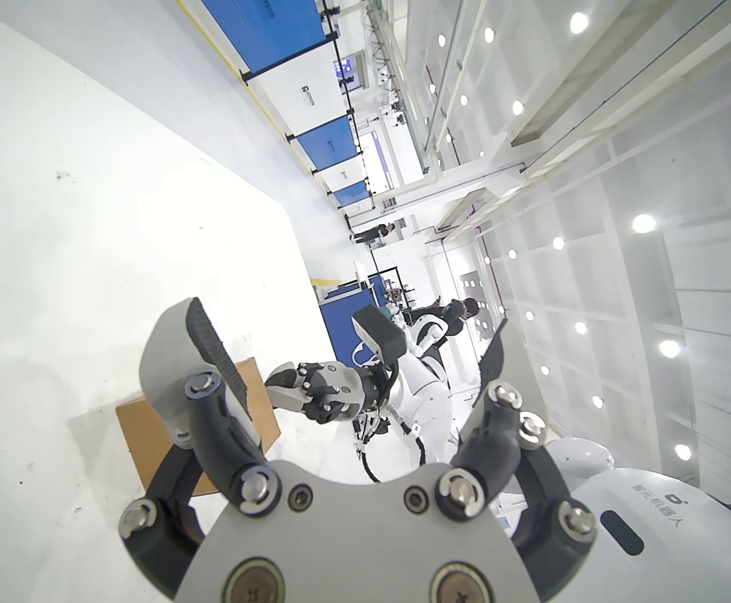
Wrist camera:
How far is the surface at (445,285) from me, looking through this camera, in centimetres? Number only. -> 647.6
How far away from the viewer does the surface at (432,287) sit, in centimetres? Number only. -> 648.6
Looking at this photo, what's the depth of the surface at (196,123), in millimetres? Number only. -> 1879
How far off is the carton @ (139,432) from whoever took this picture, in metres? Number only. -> 0.201
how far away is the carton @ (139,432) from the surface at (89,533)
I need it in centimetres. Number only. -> 6.8
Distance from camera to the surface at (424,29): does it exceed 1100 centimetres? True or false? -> False.
